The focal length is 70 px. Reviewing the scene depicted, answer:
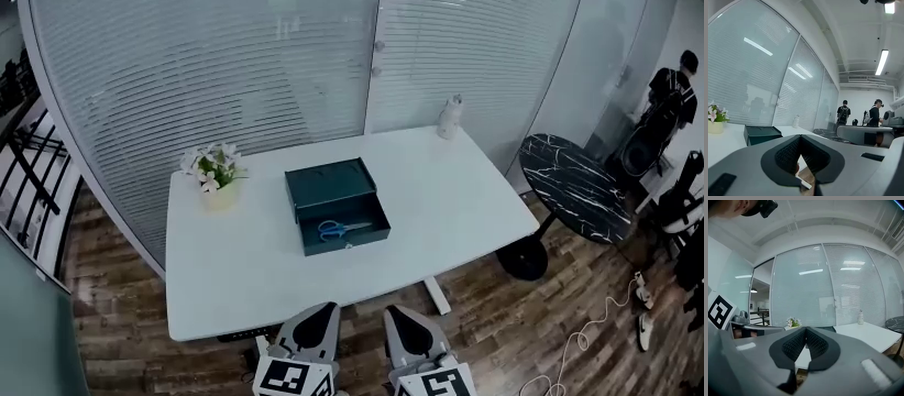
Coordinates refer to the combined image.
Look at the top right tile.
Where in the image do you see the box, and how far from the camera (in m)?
[761, 133], 0.372 m

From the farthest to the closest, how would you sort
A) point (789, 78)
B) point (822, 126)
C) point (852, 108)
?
point (852, 108) > point (822, 126) > point (789, 78)

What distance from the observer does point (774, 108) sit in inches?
31.31

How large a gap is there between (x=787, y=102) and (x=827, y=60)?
1.959m

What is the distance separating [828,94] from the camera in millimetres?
2204

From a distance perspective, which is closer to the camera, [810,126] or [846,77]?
[810,126]

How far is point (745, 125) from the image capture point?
36.9 cm

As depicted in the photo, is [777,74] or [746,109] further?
[777,74]

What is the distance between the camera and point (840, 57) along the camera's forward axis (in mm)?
2676

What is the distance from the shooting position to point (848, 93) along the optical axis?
345.5 centimetres

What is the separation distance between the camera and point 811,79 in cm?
139.3

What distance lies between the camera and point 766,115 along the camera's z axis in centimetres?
70.8

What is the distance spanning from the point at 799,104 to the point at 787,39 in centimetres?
105.0

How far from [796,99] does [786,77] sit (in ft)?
1.238

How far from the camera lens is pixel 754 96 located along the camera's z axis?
23.59 inches

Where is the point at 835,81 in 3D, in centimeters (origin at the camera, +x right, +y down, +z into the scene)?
(124.6, -70.5, 280.1)

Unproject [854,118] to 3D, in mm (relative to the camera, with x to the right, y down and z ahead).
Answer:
(2423, 982, 2986)

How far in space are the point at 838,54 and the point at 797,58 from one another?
2.461m
